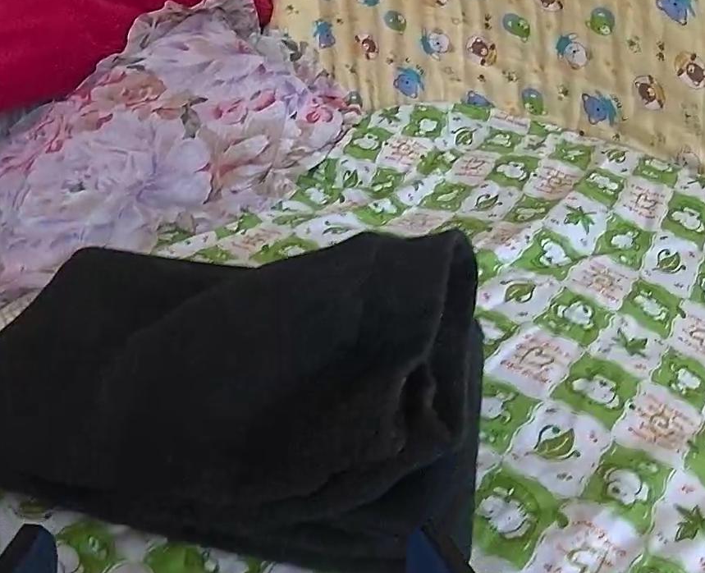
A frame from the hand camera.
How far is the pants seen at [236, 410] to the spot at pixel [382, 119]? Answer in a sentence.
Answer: Taking depth into account, the pants seen at [236, 410] and the spot at pixel [382, 119] are 16.3 inches apart.
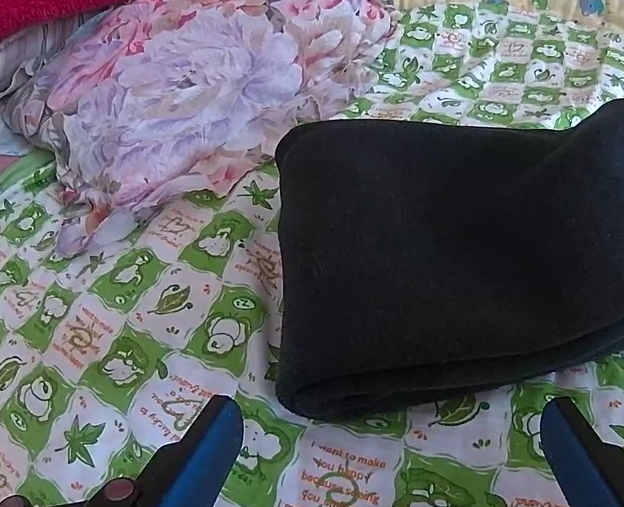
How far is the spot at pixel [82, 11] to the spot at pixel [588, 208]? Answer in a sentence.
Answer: Taking depth into account, the spot at pixel [82, 11] and the spot at pixel [588, 208] are 17.1 inches apart.
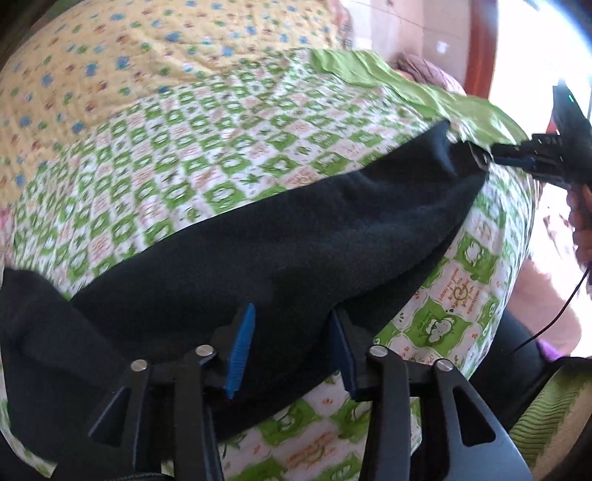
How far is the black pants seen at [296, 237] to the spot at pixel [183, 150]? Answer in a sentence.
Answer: Taking depth into account, the black pants seen at [296, 237] and the spot at pixel [183, 150] are 10.6 inches apart.
